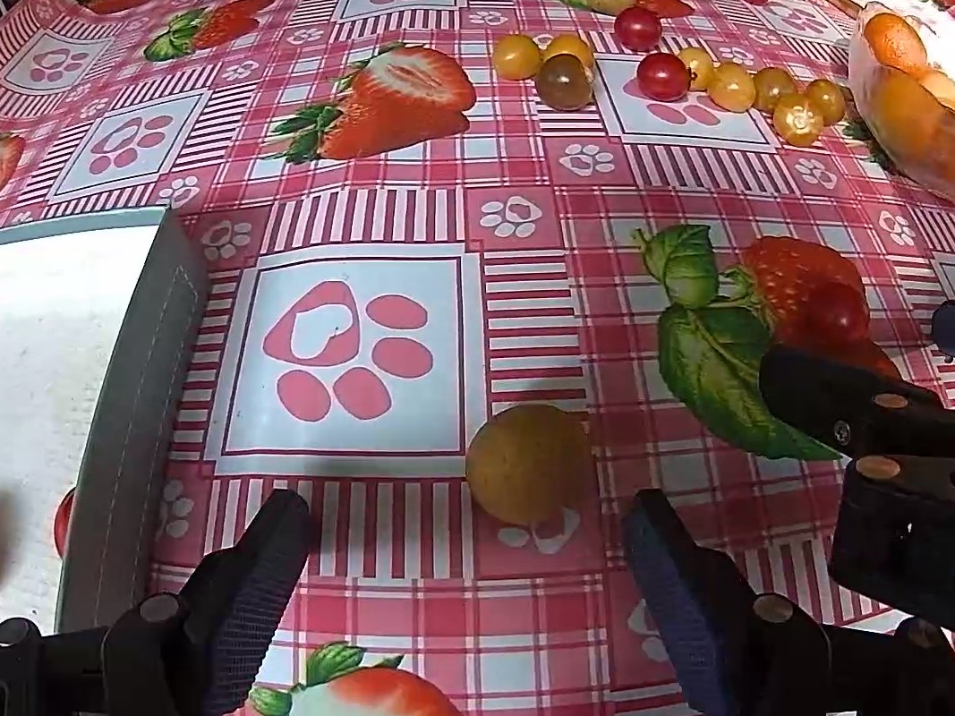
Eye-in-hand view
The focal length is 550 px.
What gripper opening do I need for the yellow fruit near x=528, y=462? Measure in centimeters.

2.7 cm.

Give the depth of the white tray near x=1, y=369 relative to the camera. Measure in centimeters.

14.7 cm.

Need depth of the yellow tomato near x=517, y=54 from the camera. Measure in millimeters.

202 mm.

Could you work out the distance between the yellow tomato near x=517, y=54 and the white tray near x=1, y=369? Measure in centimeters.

23.5 cm.

